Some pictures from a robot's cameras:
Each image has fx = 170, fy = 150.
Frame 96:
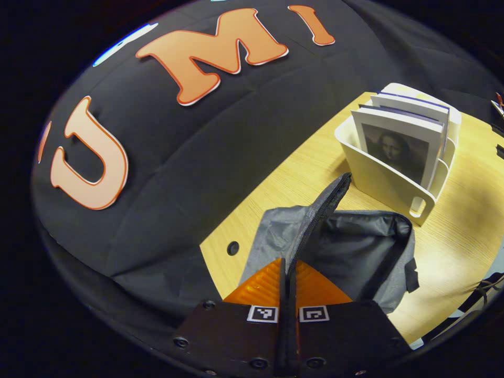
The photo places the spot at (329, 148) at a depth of 535 mm.
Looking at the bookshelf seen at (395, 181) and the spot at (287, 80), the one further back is the spot at (287, 80).
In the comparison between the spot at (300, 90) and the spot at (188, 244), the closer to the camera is the spot at (300, 90).
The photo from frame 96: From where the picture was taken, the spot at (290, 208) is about 470 mm away.
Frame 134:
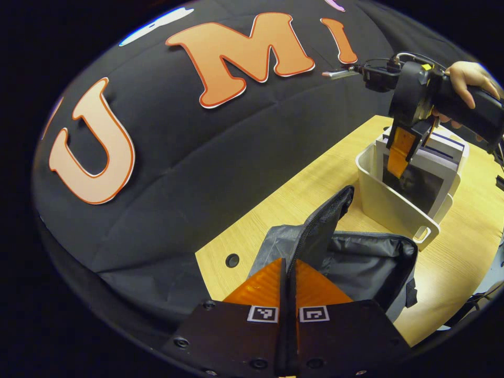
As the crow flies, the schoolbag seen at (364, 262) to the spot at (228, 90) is 560 mm.
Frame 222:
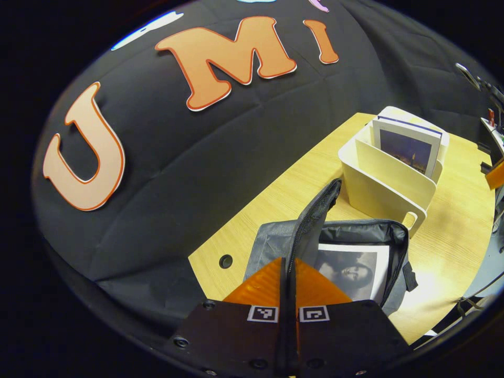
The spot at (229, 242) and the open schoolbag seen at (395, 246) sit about 505 mm from each other.
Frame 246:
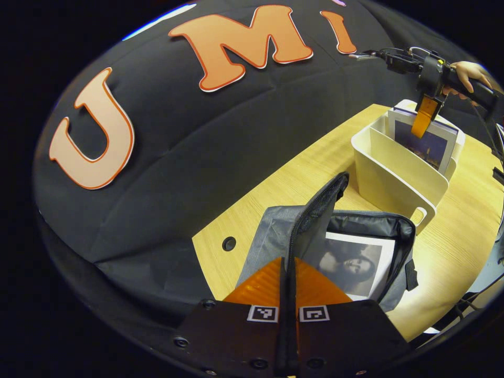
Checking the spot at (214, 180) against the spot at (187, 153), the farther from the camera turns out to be the spot at (214, 180).
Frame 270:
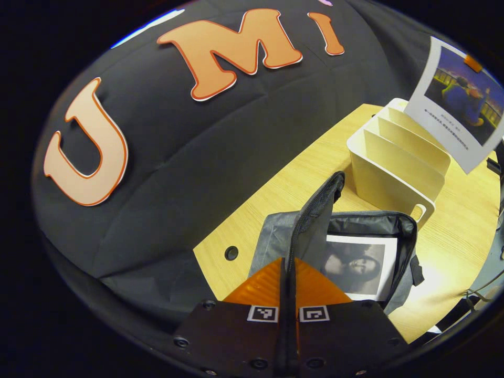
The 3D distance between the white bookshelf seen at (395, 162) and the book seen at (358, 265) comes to 307 mm.
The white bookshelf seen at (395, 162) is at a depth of 305 mm.
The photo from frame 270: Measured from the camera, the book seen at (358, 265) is 269 mm away.
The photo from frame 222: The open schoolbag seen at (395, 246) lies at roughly 240 mm from the camera.
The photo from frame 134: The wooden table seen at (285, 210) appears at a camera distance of 548 mm.
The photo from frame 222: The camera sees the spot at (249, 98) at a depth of 417 mm.
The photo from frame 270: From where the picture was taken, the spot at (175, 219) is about 500 mm away.
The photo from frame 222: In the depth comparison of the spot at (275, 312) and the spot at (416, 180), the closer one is the spot at (275, 312).
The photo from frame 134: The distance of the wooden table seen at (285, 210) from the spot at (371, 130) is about 600 mm.
